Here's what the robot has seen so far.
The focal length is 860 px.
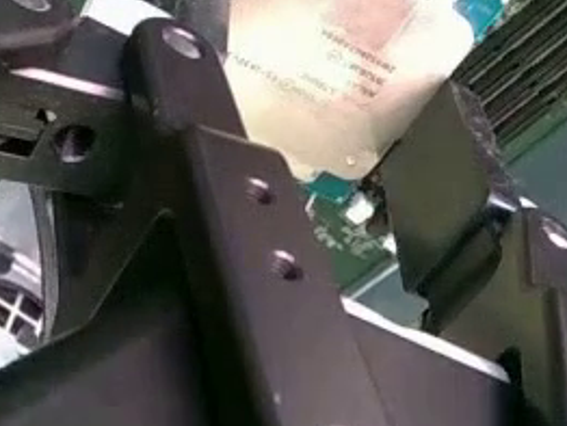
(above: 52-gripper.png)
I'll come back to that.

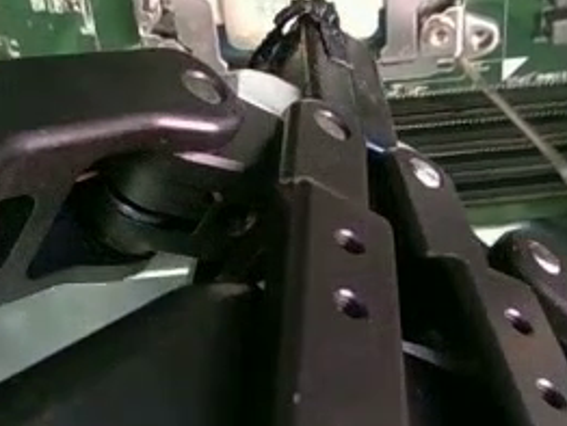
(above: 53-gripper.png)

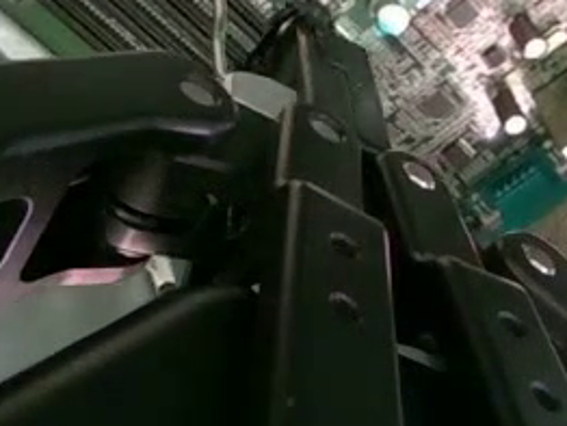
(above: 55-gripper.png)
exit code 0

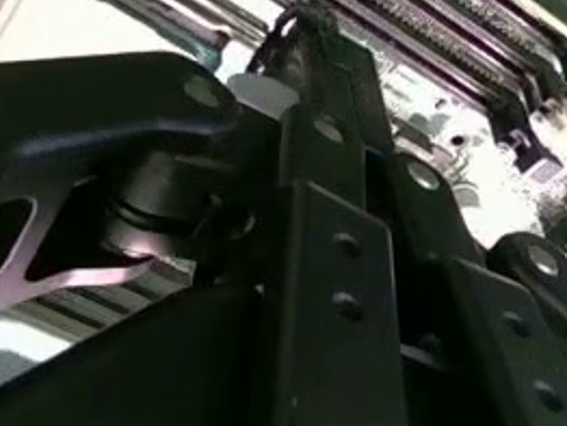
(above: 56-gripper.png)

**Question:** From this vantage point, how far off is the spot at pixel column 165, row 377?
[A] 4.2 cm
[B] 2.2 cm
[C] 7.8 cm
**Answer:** [C]

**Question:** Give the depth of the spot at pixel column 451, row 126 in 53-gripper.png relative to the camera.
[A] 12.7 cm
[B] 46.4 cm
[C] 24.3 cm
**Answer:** [C]

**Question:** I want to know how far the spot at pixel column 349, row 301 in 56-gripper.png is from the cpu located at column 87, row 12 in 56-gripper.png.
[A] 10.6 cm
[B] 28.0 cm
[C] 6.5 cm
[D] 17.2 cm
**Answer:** [A]

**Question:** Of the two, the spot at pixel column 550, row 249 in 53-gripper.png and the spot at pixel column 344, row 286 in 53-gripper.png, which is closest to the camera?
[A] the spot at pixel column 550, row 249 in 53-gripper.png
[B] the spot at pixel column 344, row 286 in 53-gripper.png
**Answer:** [B]

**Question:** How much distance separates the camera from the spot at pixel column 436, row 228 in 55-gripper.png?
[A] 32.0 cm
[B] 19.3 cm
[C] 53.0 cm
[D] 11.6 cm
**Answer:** [D]

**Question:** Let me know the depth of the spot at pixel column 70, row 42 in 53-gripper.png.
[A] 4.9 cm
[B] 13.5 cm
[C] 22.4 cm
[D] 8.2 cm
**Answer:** [C]

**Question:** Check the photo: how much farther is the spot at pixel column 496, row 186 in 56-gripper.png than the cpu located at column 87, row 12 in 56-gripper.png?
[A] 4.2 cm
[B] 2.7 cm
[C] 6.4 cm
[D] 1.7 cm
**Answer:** [A]

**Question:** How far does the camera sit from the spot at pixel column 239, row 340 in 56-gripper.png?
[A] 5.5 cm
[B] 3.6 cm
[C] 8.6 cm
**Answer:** [C]

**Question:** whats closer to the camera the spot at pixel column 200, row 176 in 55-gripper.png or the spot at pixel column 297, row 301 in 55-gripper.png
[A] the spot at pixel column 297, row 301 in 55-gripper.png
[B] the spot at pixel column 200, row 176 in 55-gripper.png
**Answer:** [A]

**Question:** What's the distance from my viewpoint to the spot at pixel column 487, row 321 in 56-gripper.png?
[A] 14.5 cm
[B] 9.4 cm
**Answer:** [B]

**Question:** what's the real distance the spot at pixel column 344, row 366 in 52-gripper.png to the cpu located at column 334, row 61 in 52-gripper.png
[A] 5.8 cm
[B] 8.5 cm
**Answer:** [B]

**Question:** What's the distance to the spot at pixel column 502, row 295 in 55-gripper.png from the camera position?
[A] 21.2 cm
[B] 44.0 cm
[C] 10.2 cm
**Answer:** [C]

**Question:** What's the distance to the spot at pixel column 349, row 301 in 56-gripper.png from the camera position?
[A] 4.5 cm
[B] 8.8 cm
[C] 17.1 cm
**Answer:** [B]

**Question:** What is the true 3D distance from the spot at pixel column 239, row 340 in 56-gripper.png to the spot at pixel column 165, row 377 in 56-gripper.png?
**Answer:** 1.0 cm

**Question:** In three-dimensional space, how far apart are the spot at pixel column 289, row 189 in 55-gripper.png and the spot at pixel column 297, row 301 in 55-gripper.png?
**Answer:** 2.1 cm

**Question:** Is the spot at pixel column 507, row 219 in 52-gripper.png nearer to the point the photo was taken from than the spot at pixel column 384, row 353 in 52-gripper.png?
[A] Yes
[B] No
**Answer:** [B]

